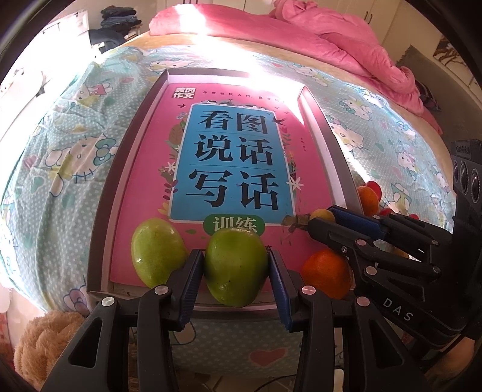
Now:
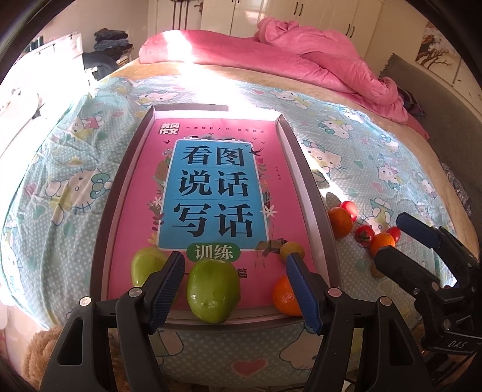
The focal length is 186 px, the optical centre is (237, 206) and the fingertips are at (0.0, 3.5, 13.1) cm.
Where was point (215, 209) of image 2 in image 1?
[236, 177]
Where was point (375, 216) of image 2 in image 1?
[396, 202]
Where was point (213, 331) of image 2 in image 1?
[232, 318]
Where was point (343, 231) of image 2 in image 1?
[370, 210]
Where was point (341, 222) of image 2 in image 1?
[369, 201]
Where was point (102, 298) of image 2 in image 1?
[103, 278]
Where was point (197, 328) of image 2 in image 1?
[213, 315]
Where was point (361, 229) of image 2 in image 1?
[385, 212]
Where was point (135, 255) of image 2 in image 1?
[142, 227]
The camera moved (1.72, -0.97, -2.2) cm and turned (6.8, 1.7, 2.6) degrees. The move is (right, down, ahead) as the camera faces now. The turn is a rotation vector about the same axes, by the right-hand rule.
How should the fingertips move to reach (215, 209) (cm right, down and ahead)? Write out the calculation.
Match in image 1: (236, 177)
Lens distortion: small
Without the rotation = (236, 177) rotated by (-6.8, -1.7, -2.6) degrees = (230, 199)
Parallax in x = 230 - 215 = 15 px
Pixels from centre = 230 - 237 = -7 px
Depth = (focal length * move right - pixels from centre * move ahead) / parallax = (186 * 1.72 - (-7) * (-2.2)) / 15 = (319.92 - 15.4) / 15 = 304.52 / 15 = 20.3 cm
Right of the camera = (x - centre x) * depth / focal length = (215 - 237) * 20.3 / 186 = -2.4 cm
Down from the camera = (y - centre y) * depth / focal length = (209 - 206) * 20.3 / 186 = 0.3 cm
Offset = (right, down, depth) - fingertips = (-2.4, 0.3, 20.3) - (0.0, 3.5, 13.1) = (-2.4, -3.2, 7.2) cm
Would the fingertips close on that exact spot? no
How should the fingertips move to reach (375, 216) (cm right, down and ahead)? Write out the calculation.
Match in image 1: (396, 202)
Lens distortion: too large to triangulate
Depth ≈ 24.5 cm
Right of the camera ≈ 22.8 cm
Down from the camera ≈ 1.7 cm
Offset = (right, down, depth) - fingertips = (22.8, 1.7, 24.5) - (0.0, 3.5, 13.1) = (22.8, -1.8, 11.4) cm
Would the fingertips close on that exact spot? no
